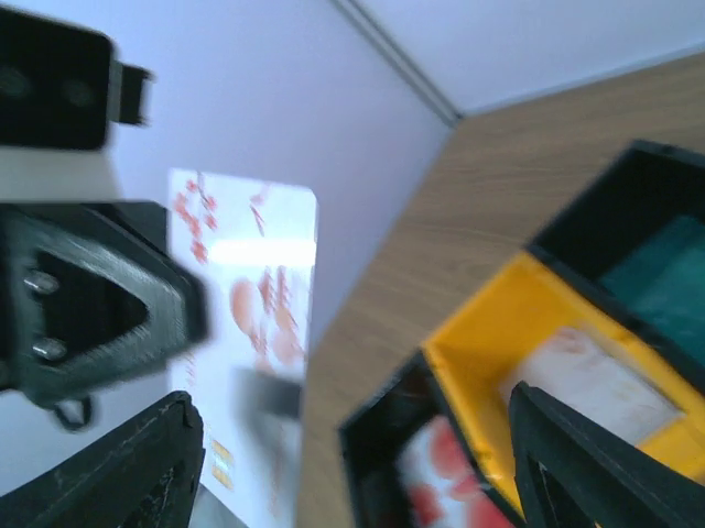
The point at (x=455, y=224) is how far from the camera (metres)?
0.602 m
Tell me the distance between the point at (x=455, y=224) and the point at (x=409, y=67). [metres]
0.332 m
Quick check: how far is the point at (x=163, y=219) from the point at (x=325, y=150) (metres)?
0.607 m
For this image, determine the depth of the point at (x=672, y=35). [metres]
0.459 m
For this image, determine the depth of the point at (x=121, y=131). [metres]
0.596 m
how far away is the point at (x=163, y=219) from the camera in this shot
[metres]
0.144 m
depth of the point at (x=409, y=67)
[metres]
0.753 m
